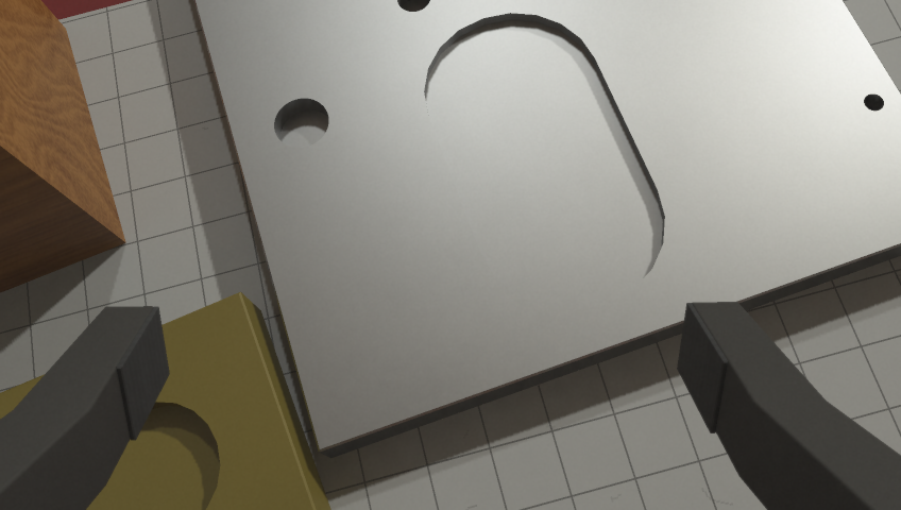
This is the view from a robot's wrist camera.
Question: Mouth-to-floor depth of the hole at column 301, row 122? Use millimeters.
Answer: 6 millimetres.

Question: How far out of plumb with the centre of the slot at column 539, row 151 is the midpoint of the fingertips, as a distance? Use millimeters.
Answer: 69 millimetres.

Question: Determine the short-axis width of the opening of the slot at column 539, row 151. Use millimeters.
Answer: 47 millimetres.

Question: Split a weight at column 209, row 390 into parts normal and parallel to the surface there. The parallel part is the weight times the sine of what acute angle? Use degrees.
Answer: 0°.

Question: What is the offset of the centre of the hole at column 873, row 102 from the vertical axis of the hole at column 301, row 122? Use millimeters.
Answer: 148 millimetres.

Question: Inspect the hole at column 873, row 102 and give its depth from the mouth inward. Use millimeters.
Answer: 6 millimetres.

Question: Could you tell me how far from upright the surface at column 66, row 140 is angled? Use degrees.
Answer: 0°.

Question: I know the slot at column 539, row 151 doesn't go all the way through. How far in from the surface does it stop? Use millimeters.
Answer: 3 millimetres.

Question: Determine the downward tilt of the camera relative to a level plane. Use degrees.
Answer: 70°.

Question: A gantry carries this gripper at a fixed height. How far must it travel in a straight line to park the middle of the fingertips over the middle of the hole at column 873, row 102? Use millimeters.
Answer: 131 millimetres.

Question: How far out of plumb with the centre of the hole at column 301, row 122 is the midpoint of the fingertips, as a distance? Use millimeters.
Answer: 87 millimetres.

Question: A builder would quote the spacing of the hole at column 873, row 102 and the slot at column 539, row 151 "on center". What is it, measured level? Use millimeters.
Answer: 86 millimetres.

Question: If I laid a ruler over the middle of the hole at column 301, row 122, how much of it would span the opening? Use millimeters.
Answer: 15 millimetres.

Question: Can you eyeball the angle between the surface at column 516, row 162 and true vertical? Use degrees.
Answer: 90°.

